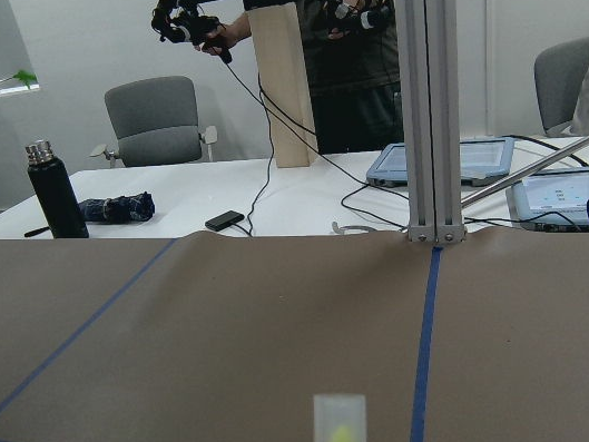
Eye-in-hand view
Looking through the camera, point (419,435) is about 39.2 centimetres away.
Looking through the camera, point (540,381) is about 42.0 centimetres away.
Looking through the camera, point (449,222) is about 63.5 centimetres away.
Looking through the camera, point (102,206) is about 120.8 centimetres away.
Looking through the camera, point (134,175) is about 154.3 centimetres away.
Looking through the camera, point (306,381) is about 46.7 centimetres away.
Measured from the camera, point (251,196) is 121.3 centimetres away.
